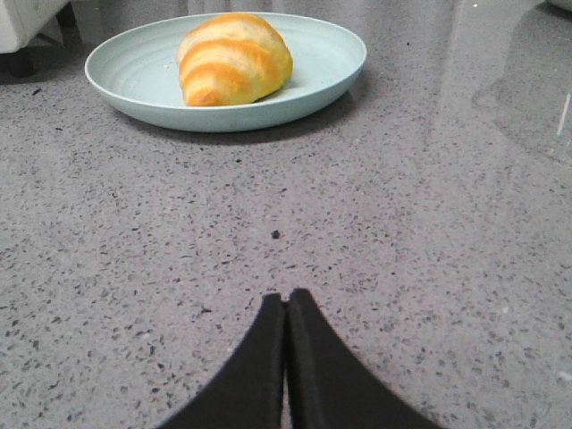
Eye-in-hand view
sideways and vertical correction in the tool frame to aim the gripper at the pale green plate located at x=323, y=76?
It's 2.9 cm right and 4.5 cm up.

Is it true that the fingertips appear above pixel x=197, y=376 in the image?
Yep.

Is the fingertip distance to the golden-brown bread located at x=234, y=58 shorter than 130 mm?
nope

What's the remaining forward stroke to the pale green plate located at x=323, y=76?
25.8 cm from the fingertips.

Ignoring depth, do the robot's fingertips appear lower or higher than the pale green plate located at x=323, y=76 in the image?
In the image, the robot's fingertips appear lower than the pale green plate located at x=323, y=76.

